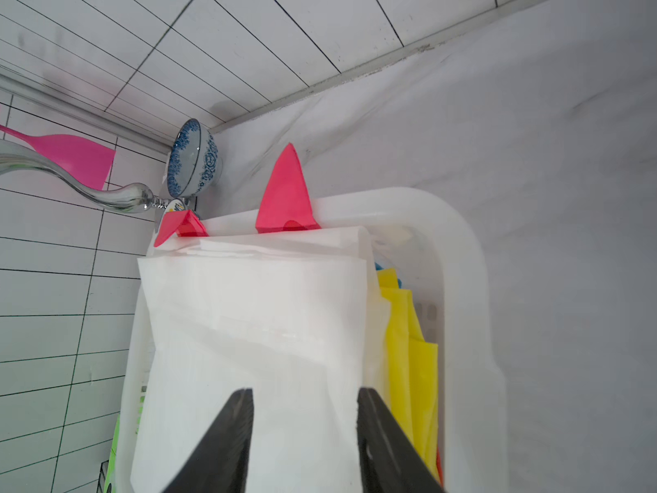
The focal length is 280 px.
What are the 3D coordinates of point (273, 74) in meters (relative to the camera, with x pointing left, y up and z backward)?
(0.074, 0.211, -0.358)

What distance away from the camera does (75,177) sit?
1.440 ft

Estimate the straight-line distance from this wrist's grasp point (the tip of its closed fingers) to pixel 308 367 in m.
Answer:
0.038

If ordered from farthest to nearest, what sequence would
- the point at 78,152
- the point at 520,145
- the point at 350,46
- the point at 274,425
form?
the point at 78,152 > the point at 350,46 > the point at 520,145 > the point at 274,425

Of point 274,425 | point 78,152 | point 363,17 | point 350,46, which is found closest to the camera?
point 274,425

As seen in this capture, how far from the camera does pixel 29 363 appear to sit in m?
0.492

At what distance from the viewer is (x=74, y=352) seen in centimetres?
54.6

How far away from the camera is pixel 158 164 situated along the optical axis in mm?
634

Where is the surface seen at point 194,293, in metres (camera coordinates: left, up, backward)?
(0.099, -0.032, -0.194)

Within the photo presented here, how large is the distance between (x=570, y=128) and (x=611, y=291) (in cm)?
9.0

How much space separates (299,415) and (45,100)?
2.303 ft

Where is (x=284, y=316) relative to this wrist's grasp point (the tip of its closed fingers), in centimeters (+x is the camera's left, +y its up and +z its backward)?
(1.6, 1.7, -4.6)

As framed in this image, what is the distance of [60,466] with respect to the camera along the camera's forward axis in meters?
0.541

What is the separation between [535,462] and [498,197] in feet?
0.476

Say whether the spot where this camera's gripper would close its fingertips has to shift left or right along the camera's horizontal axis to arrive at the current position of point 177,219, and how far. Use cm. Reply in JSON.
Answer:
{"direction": "left", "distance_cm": 12.0}

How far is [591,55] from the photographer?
0.179m

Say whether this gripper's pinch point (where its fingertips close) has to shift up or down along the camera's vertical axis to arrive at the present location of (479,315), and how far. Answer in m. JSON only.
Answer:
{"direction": "up", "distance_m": 0.027}

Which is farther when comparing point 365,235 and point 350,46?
point 350,46

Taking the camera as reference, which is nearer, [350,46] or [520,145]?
[520,145]

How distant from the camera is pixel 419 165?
23.7 cm

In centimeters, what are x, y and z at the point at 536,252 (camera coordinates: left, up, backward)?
(-12.4, -0.4, -17.7)

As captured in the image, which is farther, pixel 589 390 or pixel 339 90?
pixel 339 90

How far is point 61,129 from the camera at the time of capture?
50.5 cm

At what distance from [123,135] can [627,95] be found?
75.6 cm

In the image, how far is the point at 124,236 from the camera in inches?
23.69

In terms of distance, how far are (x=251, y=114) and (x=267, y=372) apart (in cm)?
40.7

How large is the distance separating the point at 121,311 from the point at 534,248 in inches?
29.95
